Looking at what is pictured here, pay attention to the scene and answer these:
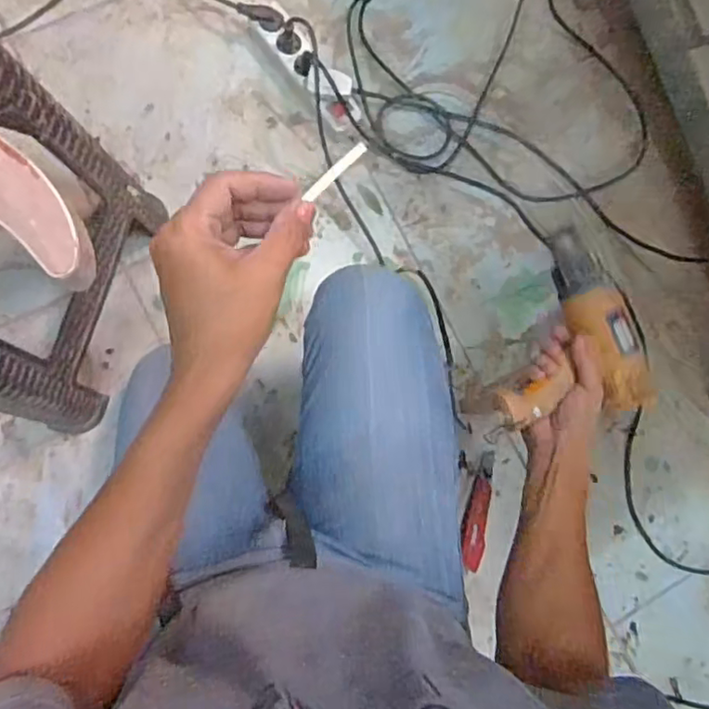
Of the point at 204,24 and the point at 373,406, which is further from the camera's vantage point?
the point at 204,24

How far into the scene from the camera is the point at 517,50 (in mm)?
972

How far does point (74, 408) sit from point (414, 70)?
0.719 metres

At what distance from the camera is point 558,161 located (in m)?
0.980

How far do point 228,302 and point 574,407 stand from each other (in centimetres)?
42.1

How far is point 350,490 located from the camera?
22.86 inches

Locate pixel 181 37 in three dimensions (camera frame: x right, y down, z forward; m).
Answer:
(-0.267, -0.490, 0.962)

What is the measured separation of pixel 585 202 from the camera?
3.196ft

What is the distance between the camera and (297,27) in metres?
0.912

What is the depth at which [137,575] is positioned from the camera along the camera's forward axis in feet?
1.251

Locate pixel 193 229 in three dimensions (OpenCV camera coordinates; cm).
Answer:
(-9.1, -7.0, 34.8)

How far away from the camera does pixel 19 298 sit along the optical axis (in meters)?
0.941

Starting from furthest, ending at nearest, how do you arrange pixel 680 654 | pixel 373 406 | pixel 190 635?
1. pixel 680 654
2. pixel 373 406
3. pixel 190 635

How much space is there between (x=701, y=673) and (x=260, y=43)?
3.822 ft

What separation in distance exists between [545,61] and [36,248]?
0.863 metres

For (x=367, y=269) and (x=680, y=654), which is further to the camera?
(x=680, y=654)

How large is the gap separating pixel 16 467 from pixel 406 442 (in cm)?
58.3

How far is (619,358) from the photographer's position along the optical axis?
2.110ft

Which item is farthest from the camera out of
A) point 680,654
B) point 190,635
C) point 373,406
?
point 680,654

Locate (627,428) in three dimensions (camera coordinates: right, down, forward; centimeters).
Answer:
(41.9, 11.3, 92.3)

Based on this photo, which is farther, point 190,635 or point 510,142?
point 510,142

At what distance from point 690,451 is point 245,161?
2.679 feet

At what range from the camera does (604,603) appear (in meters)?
0.884
